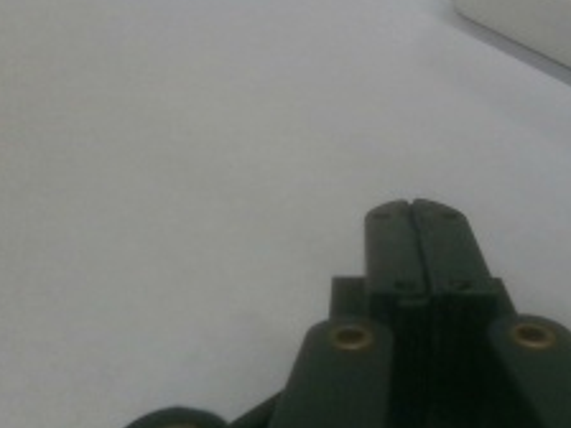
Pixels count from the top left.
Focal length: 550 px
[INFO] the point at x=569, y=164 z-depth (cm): 17.8
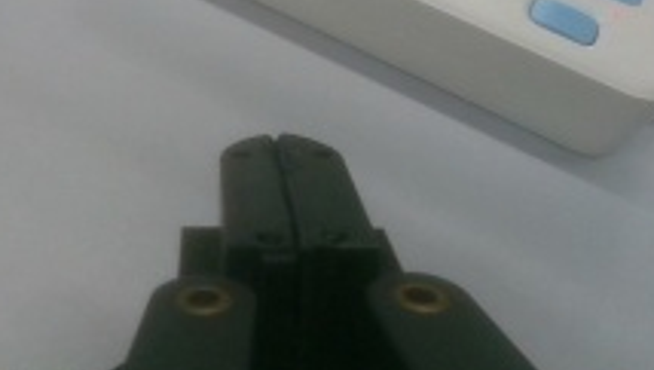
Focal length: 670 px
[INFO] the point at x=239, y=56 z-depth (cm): 19.3
